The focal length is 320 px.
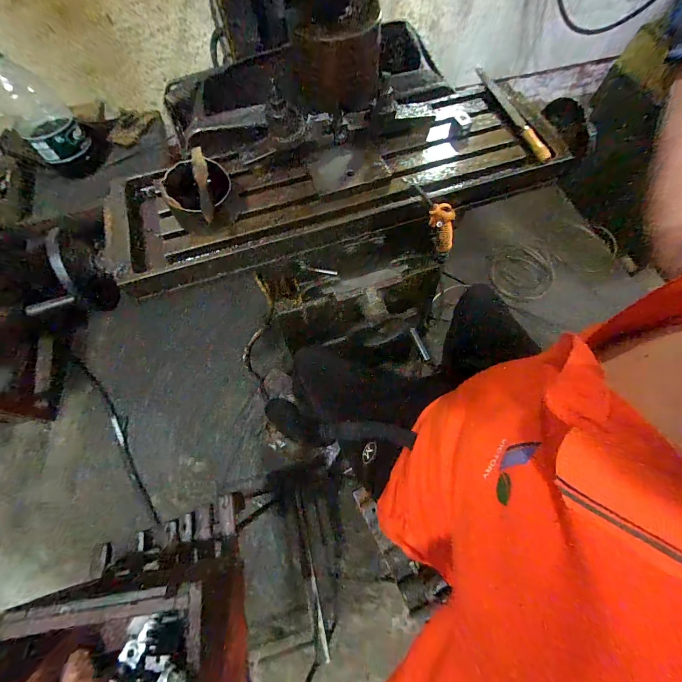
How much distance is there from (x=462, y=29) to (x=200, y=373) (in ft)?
6.54

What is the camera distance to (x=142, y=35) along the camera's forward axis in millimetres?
1233

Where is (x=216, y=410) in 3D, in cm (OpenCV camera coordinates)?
(-51.5, 28.8, 134.2)

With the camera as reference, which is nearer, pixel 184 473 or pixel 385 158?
pixel 385 158

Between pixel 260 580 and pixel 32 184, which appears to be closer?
pixel 260 580

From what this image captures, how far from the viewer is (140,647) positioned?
0.43m

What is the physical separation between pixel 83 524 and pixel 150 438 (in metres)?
0.32

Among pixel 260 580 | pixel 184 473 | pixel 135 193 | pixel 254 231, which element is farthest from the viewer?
pixel 184 473

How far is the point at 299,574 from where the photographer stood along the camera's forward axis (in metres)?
1.04

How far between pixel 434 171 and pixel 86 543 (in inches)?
58.82

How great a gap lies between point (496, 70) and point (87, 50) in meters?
1.92

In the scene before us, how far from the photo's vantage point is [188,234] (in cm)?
53.4

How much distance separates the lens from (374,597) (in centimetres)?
103.6

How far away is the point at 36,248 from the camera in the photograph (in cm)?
122.6

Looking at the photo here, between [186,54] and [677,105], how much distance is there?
1.68 meters

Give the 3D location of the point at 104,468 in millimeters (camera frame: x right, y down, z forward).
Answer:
(-867, 468, 1189)

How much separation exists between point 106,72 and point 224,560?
1.82m

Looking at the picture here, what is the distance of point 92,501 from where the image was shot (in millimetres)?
1132

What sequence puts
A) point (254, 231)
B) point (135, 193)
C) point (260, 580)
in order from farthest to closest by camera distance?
point (260, 580) > point (135, 193) > point (254, 231)

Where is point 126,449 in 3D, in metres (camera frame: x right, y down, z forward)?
(-0.805, 0.406, 1.215)

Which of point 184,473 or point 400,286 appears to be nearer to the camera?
point 400,286

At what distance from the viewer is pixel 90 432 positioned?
1233 millimetres

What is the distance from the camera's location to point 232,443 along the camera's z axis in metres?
1.20
